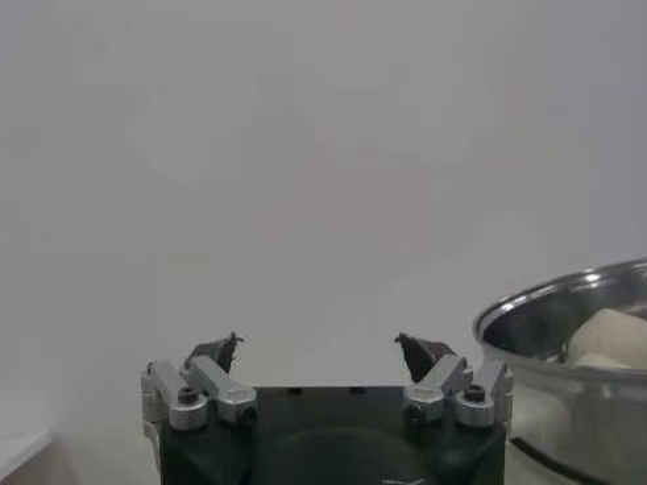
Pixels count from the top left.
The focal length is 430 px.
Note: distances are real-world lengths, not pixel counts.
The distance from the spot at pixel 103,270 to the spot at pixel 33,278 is 4.6 in.
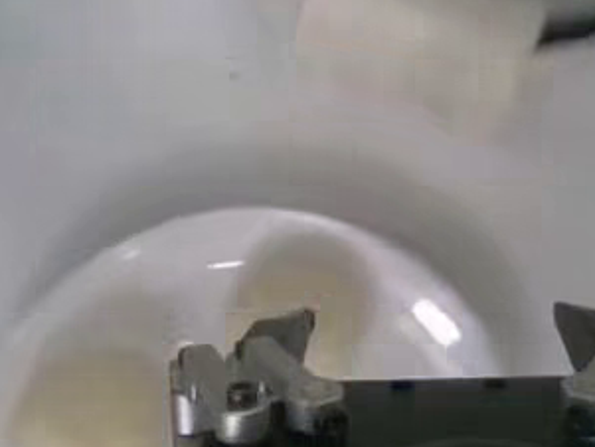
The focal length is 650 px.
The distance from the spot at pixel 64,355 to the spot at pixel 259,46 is 8.4 in.
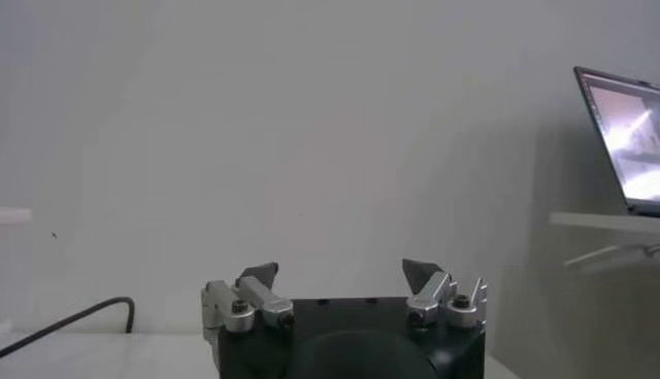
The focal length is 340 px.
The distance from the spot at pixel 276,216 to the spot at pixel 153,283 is 7.7 in.
